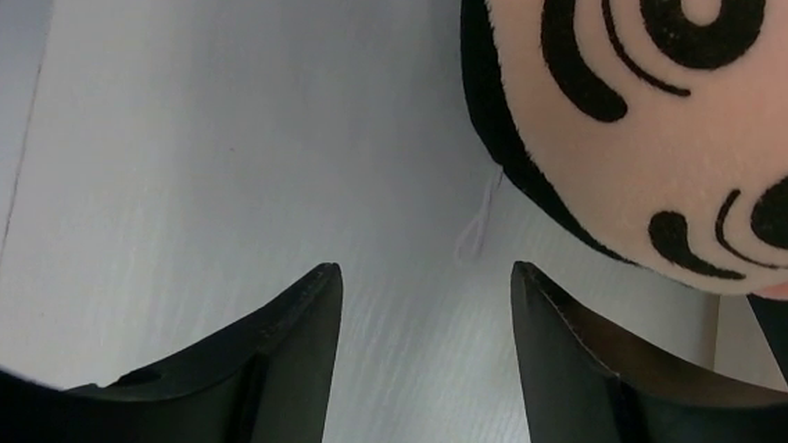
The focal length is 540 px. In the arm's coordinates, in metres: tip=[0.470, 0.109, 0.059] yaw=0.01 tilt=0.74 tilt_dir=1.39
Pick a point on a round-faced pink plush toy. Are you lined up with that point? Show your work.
Round-faced pink plush toy: pixel (661, 20)
Spot straight below the gripper: (407, 250)
Gap right in the picture: about 0.038 m
Gap up in the picture: about 0.060 m
Picture right, in the arm's axes = (cos(yaw), sin(yaw)) = (cos(0.01), sin(0.01)) = (1.000, 0.010)
Picture up, in the arm's axes = (-sin(yaw), cos(yaw)) = (-0.010, 1.000)
Move = gap right * picture right + gap up * picture up = 0.038 * (1.000, 0.010) + 0.060 * (-0.010, 1.000) = (0.037, 0.060) m
Goal = tip + move = (0.470, 0.109) + (0.037, 0.060) = (0.507, 0.169) m
Length of the move = sqrt(0.037^2 + 0.060^2) = 0.070 m
Lined up (within 0.02 m)? 0.070 >= 0.02, so no
